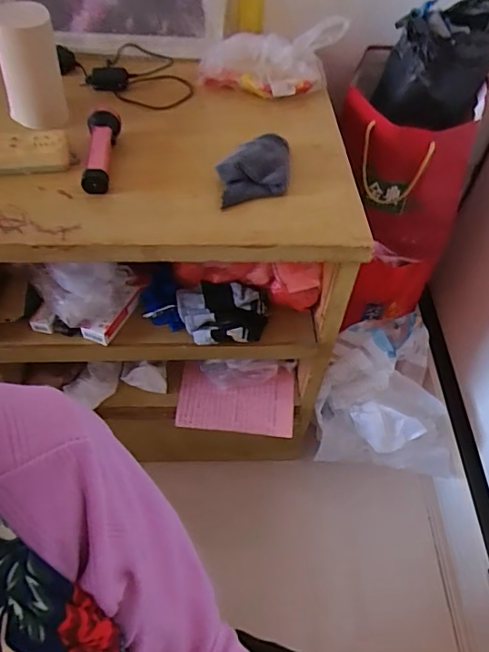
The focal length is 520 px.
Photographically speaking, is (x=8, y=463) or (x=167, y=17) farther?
(x=167, y=17)

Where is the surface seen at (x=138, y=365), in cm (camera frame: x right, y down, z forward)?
(-18.6, 6.9, 90.9)

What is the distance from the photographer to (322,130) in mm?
721

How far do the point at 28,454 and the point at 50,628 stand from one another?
7.0 centimetres

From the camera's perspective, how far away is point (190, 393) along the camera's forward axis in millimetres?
930

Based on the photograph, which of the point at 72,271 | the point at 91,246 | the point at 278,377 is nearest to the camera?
the point at 91,246

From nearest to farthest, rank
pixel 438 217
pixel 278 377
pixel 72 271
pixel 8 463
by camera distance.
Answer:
1. pixel 8 463
2. pixel 72 271
3. pixel 438 217
4. pixel 278 377

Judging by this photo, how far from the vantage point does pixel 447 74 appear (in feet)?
2.461

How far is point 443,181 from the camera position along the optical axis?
0.800 meters

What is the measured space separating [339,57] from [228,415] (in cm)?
67.6

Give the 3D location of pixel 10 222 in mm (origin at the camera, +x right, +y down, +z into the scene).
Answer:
(-266, -117, 589)

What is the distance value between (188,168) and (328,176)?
7.16 inches

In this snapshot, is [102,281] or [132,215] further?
[102,281]

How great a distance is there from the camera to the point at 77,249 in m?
0.585

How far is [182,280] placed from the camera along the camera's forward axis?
31.42 inches

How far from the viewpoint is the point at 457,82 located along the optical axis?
76.4 cm

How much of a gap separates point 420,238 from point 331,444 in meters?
0.416

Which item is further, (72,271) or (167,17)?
(167,17)

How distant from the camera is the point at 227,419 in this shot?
912 mm

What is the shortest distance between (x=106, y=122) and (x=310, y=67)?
0.317 metres

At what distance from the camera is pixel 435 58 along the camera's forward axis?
738 millimetres

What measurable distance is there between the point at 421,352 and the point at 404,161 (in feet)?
1.331

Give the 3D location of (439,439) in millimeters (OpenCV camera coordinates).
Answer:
(365, 212, 968)
